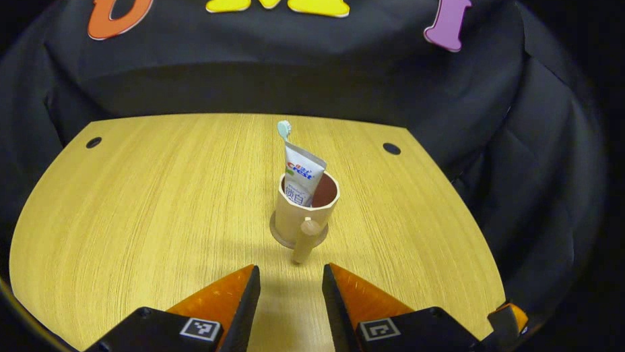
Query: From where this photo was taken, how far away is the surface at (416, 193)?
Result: Roughly 45.3 cm from the viewpoint.
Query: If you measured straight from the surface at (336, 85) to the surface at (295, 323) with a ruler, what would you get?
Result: About 57.2 cm apart.
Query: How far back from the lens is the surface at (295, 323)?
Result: It's 21.8 cm away.
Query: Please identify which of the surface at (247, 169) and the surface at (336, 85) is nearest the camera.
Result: The surface at (247, 169) is in front.
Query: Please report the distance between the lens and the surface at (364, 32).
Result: Somewhere near 39.4 cm.
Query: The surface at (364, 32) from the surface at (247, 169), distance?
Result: Just about 45.2 cm.
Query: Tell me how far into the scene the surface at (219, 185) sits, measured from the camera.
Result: The surface at (219, 185) sits about 36.9 cm away.
